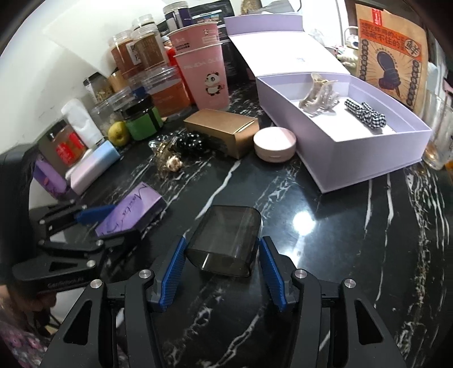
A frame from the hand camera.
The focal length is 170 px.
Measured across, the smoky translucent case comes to 44mm.
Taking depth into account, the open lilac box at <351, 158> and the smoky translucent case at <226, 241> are 126mm apart.
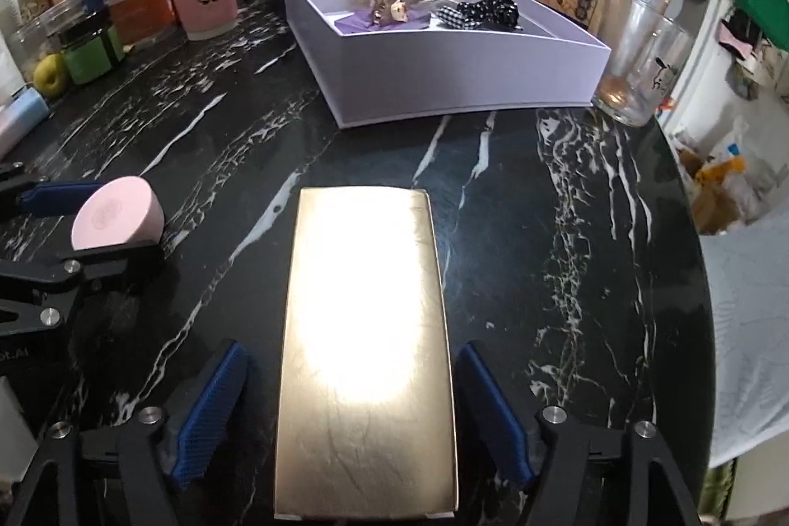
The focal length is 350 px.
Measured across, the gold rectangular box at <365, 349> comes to 49mm.
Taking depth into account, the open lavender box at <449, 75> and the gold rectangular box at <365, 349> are 165mm apart.
